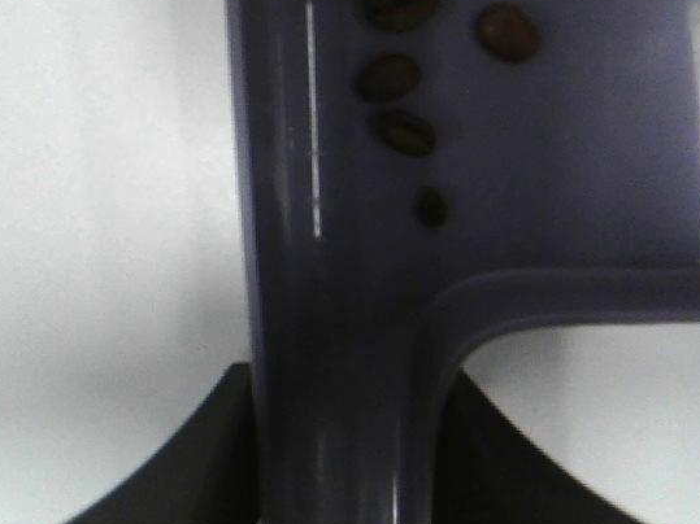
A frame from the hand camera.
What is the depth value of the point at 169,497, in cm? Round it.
8 centimetres

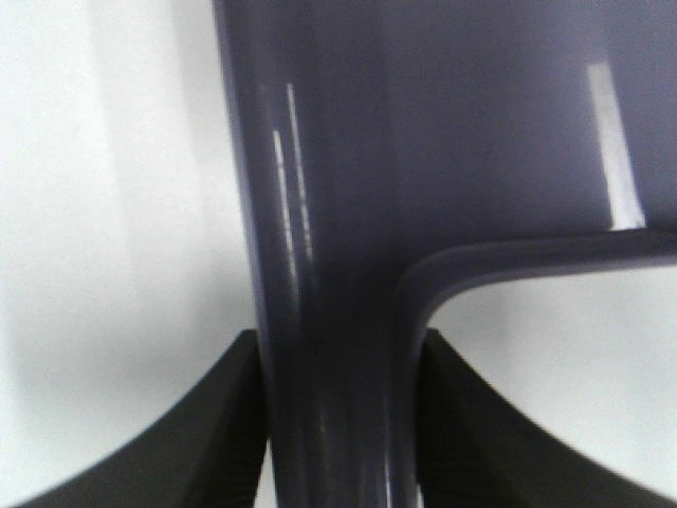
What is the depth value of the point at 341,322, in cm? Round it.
12 centimetres

